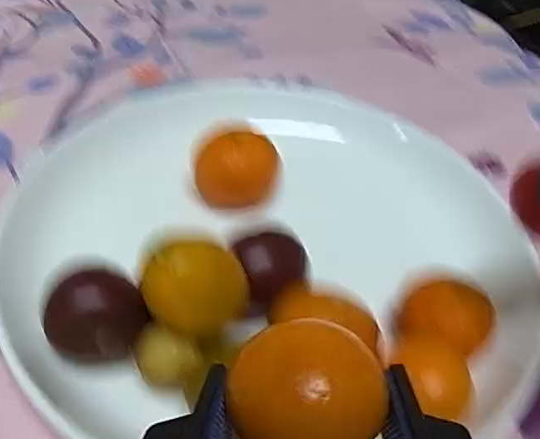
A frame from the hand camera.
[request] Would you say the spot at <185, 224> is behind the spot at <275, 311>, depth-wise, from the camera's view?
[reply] yes
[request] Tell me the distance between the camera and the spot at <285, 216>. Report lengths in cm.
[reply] 27.5
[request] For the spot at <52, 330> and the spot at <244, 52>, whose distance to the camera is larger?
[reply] spot at <244, 52>
